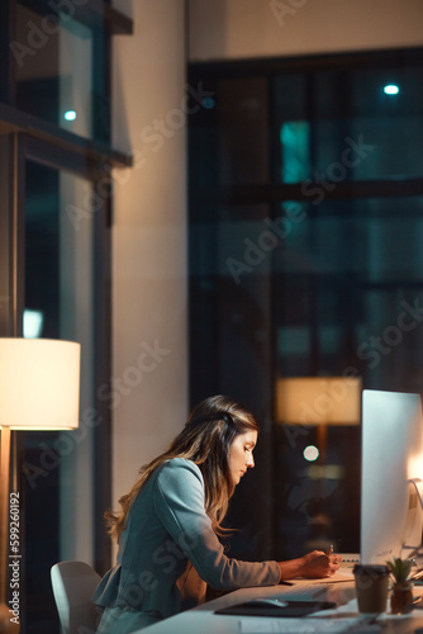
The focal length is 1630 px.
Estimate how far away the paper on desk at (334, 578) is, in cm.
457.2
